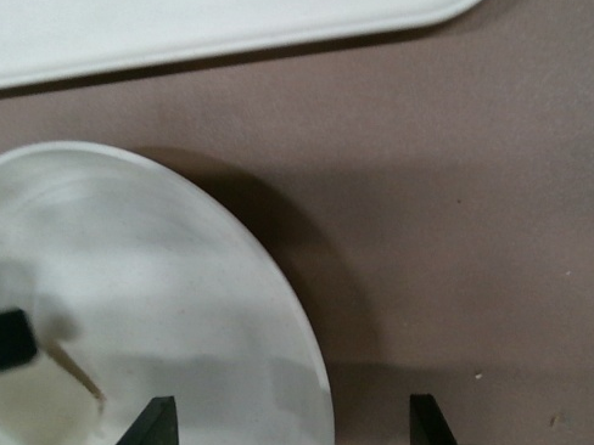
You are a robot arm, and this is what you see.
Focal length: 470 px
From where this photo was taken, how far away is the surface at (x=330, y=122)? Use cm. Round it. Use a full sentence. The depth of the surface at (x=330, y=122) is 16 cm.
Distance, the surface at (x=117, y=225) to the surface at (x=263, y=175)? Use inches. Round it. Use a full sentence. In the real scene, the surface at (x=117, y=225) and the surface at (x=263, y=175) are separated by 3 in, point to point.
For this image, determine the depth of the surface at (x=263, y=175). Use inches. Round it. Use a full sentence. The distance between the lens and the surface at (x=263, y=175) is 7 in.
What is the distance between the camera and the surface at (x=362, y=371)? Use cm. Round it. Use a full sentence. The z-distance from the camera to the surface at (x=362, y=371) is 17 cm.
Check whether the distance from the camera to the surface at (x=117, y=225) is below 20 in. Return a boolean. True
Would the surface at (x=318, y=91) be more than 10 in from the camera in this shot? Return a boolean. False
